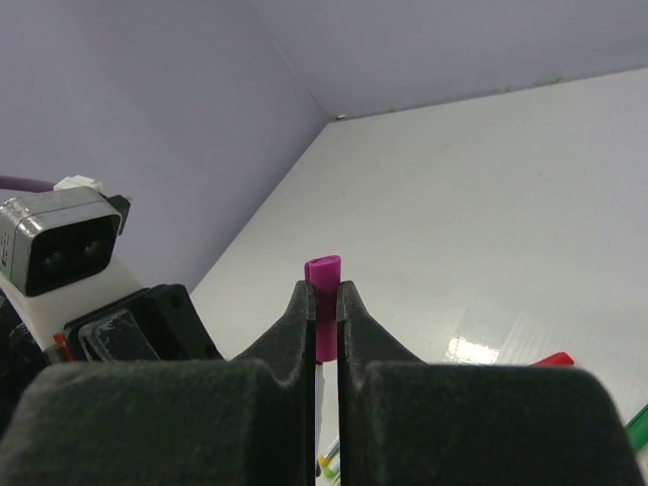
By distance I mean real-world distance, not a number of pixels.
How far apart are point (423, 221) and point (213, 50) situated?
54.3 centimetres

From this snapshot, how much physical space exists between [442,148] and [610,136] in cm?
21.3

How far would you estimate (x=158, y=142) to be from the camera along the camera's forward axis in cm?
71.9

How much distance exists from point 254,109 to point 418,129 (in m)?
0.36

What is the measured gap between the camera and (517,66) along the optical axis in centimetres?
57.1

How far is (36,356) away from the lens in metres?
0.20

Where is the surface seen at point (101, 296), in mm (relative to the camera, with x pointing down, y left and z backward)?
(23, 112, -192)

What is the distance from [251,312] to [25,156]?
42.4 centimetres

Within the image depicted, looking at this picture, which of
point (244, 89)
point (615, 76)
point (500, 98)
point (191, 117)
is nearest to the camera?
point (615, 76)

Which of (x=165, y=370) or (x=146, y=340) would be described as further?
(x=146, y=340)

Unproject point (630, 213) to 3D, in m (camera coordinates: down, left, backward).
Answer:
(-0.032, -0.272, -0.357)

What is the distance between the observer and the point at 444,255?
0.45m

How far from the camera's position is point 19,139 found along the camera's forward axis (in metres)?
0.60

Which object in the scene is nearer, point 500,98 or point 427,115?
point 500,98

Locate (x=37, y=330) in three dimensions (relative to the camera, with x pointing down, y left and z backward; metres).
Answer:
(0.036, 0.130, -0.174)

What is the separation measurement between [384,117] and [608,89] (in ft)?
1.25

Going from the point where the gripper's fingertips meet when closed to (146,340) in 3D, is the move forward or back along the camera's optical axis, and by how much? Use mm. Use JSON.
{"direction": "forward", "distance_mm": 36}

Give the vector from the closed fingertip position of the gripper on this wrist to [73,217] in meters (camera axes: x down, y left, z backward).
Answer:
(-0.029, 0.108, -0.018)

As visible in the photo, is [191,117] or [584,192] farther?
[191,117]

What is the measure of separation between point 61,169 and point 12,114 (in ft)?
0.31

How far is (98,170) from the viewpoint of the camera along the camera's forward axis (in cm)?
66.7

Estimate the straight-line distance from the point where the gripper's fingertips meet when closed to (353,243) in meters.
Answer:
0.42

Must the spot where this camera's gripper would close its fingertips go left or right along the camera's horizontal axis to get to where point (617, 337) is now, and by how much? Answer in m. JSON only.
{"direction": "right", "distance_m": 0.220}

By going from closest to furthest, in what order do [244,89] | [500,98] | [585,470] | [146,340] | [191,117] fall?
[585,470], [146,340], [500,98], [191,117], [244,89]

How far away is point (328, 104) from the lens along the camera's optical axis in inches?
35.27

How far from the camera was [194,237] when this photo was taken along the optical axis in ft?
2.59

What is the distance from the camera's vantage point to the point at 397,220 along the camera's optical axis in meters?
0.54
